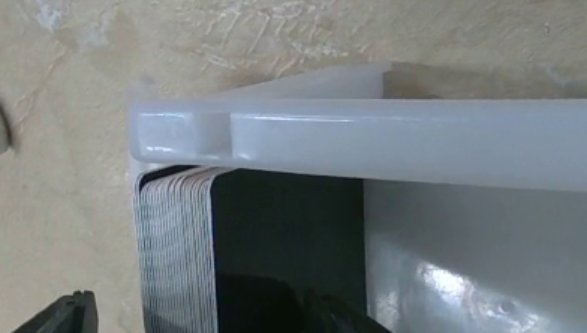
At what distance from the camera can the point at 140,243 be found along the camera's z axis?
0.421 feet

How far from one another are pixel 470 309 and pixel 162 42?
0.376ft

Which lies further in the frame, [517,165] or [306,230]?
[306,230]

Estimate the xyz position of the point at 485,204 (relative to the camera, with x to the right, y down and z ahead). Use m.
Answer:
(0.046, 0.009, 0.167)

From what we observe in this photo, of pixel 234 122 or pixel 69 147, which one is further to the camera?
pixel 69 147

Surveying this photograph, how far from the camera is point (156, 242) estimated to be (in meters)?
0.125

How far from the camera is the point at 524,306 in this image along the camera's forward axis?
16.9 centimetres

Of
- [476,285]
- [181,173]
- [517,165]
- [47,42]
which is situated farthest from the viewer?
[47,42]

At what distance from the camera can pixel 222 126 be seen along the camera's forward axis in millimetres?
111

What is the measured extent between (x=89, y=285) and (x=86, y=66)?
0.259 feet

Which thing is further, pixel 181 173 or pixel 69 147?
pixel 69 147

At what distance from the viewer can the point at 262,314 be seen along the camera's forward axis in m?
0.136

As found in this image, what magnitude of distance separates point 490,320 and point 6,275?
179 mm

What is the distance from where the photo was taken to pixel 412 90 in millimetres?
169

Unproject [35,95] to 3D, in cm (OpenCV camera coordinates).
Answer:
(-9.1, -2.5, 21.9)

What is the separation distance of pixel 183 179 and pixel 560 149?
6.4 cm

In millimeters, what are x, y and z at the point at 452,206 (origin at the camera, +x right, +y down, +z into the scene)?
(39, 10, 170)

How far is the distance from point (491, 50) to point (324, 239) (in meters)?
0.059

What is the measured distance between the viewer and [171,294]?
0.126 metres

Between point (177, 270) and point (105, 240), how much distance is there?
0.106 metres

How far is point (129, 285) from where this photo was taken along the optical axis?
221 millimetres

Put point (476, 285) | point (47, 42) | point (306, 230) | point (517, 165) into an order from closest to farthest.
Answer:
point (517, 165) < point (306, 230) < point (476, 285) < point (47, 42)

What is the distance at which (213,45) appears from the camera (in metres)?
0.188
